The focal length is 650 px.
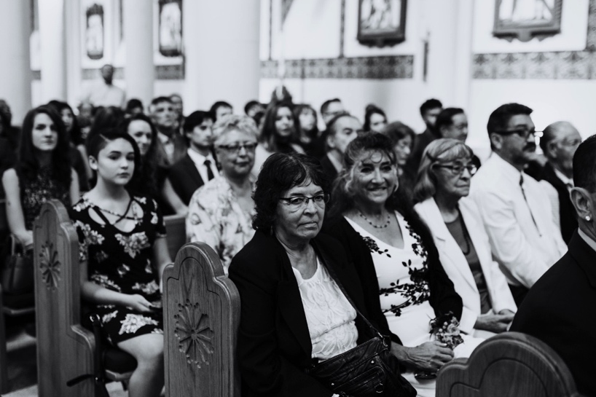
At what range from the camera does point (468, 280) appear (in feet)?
10.5

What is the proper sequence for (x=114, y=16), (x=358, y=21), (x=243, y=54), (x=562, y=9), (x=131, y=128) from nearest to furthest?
1. (x=131, y=128)
2. (x=243, y=54)
3. (x=562, y=9)
4. (x=358, y=21)
5. (x=114, y=16)

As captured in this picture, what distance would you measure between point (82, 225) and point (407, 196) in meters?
1.60

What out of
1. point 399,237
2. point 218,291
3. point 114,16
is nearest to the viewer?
point 218,291

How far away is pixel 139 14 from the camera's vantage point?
10.8 meters

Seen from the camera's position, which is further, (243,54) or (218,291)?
(243,54)

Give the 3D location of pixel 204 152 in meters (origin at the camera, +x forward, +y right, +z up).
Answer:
(5.19, -0.75, 0.37)

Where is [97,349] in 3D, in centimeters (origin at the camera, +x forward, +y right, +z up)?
(292, -90, -68)

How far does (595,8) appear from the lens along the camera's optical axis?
27.2 ft

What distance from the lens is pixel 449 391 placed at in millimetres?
1557

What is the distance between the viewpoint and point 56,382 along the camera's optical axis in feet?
10.5

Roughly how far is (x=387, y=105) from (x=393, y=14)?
1554 mm

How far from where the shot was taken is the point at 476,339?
9.63 feet

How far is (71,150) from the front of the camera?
477 cm

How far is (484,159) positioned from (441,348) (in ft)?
23.0

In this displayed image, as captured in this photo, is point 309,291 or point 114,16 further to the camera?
point 114,16

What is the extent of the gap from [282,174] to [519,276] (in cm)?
188

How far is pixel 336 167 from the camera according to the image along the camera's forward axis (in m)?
5.12

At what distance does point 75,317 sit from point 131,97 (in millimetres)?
8861

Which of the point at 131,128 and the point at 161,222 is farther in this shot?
the point at 131,128

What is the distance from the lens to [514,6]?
361 inches

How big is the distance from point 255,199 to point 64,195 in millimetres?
2292

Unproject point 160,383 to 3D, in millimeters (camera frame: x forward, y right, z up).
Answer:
(2918, -615, -829)
